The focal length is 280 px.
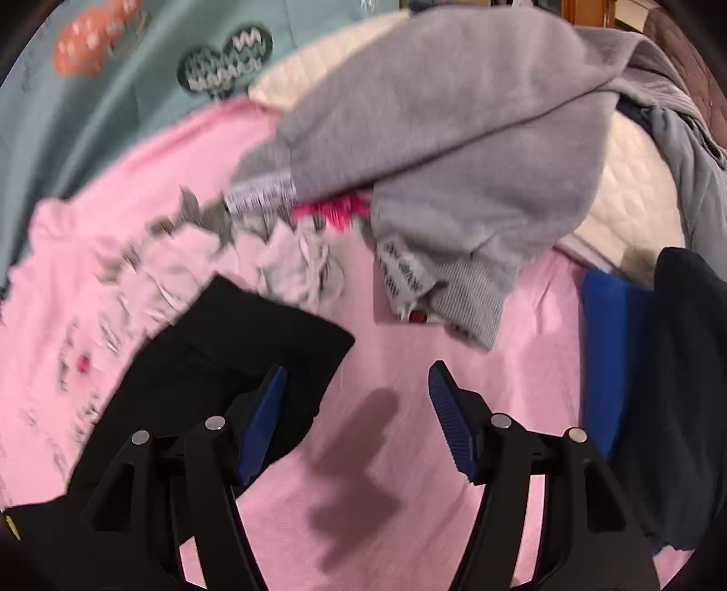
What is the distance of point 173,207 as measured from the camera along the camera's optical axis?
0.641 feet

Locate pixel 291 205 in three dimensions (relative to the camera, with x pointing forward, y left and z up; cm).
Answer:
(19.6, 5.1, 6.7)

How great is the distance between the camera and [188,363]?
135 mm

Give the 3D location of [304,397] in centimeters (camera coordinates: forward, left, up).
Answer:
(13.6, 2.9, -5.2)

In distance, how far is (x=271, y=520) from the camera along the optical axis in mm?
106

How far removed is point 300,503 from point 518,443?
11.2cm

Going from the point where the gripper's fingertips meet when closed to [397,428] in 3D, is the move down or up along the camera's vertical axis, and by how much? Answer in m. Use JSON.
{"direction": "down", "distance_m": 0.033}

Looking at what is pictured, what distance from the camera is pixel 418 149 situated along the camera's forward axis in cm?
16.9

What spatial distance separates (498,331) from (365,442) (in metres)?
0.11

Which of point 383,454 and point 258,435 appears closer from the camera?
point 258,435

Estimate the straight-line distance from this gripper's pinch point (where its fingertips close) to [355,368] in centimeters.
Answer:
2.2

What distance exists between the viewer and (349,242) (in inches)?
7.56

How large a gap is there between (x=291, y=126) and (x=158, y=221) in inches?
5.42

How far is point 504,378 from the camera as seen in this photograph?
14.9 cm

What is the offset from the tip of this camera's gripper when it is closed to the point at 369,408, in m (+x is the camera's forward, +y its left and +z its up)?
(0.010, -0.004, -0.023)

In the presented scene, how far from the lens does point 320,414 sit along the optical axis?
13.7cm

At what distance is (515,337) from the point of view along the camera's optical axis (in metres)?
0.16

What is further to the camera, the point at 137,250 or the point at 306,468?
the point at 137,250

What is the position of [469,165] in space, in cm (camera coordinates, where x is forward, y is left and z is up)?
(17.2, -7.7, 9.2)

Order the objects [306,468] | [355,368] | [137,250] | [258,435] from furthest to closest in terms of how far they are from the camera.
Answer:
[137,250] → [355,368] → [306,468] → [258,435]

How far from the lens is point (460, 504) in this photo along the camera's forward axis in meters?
0.11

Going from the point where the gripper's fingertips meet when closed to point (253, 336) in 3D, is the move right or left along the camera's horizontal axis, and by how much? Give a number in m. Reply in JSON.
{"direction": "left", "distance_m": 0.060}

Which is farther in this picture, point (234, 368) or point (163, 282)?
point (163, 282)

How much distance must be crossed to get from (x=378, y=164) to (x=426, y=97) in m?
0.06

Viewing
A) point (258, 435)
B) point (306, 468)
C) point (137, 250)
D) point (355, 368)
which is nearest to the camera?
point (258, 435)

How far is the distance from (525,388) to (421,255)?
109mm

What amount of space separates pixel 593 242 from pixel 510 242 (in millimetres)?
71
